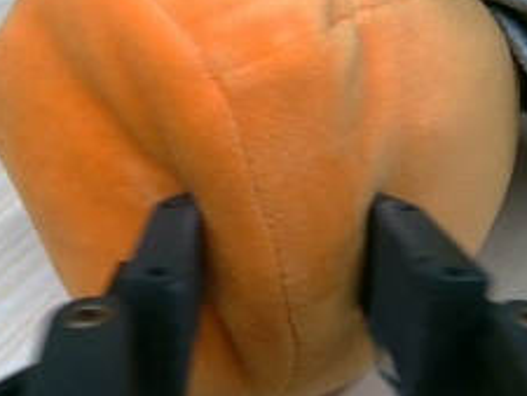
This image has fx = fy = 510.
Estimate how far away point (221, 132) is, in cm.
9.3
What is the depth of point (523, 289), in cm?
15.4
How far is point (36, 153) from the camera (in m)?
0.10
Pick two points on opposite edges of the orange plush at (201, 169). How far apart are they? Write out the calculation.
Actual size ~ 11.6 cm
Edge pixels: (49, 255), (485, 12)
Apparent size = sqrt((485 - 49)**2 + (255 - 12)**2) = 499 px
